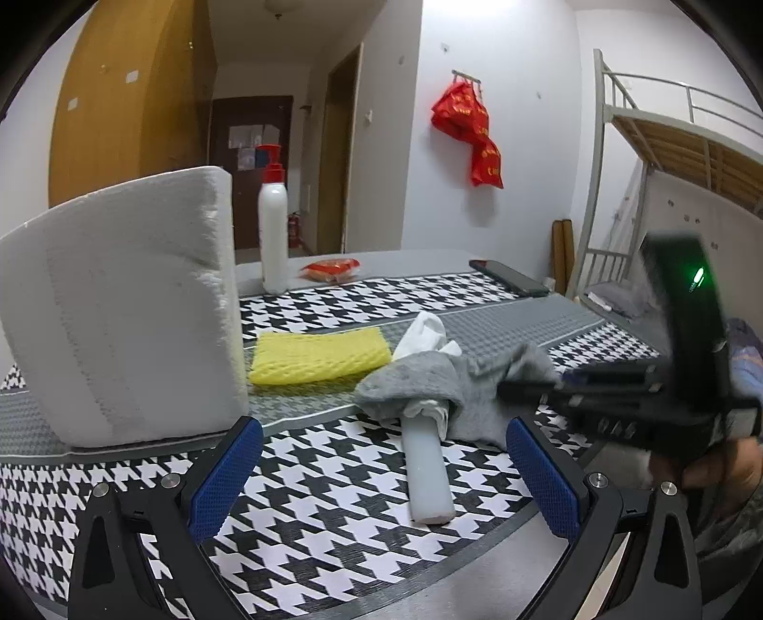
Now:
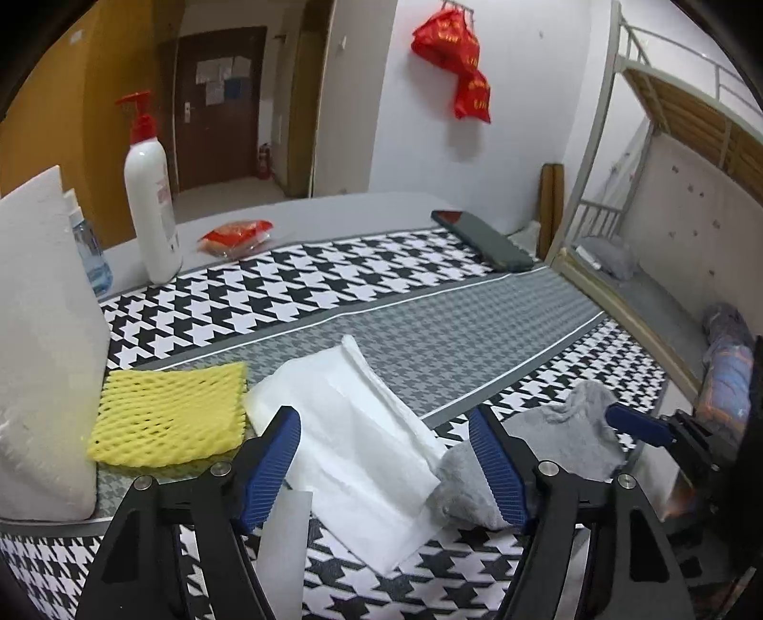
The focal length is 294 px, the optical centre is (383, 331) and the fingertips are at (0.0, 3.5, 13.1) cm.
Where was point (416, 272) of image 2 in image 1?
[468, 296]
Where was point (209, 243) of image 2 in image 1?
[311, 272]
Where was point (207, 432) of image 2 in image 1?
[363, 356]
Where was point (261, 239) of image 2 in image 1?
[352, 273]
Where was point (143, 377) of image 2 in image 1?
[292, 336]
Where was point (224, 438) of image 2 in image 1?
[377, 360]
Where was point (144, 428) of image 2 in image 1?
[304, 358]
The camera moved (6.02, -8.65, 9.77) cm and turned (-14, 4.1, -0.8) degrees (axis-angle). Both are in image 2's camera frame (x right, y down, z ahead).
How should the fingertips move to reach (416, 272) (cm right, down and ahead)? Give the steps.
In image 1: (468, 296)
Lens distortion: small
Corrected for the turn = (468, 296) rotated by (14, -4.1, 0.8) degrees = (451, 222)
Disparity in y = 222 - 272 = -50 px
Pixels from centre = 222 - 331 = -109 px
Depth = (focal length * move down - pixels from centre * move ahead) / disparity = (294 * (-8.65) - (-109) * 9.77) / (-50) = (-2543.1 - (-1064.93)) / (-50) = -1478.17 / (-50) = 29.6 cm
Right of the camera ≈ 3.3 cm
Down from the camera ≈ -6.1 cm
From the fingertips = (right, down, depth) - fingertips = (3.3, -6.1, 29.6) - (0.0, 3.5, 13.1) = (3.3, -9.6, 16.5) cm
Between the fingers? no
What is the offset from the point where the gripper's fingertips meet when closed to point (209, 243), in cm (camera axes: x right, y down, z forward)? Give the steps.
In image 1: (311, 272)
Lens distortion: too large to triangulate
Depth ≈ 26.9 cm
Right of the camera ≈ -19.0 cm
Down from the camera ≈ -9.6 cm
From the fingertips = (right, down, depth) - fingertips = (-19.0, -9.6, 26.9) - (0.0, 3.5, 13.1) = (-19.0, -13.1, 13.8) cm
Between the fingers? no
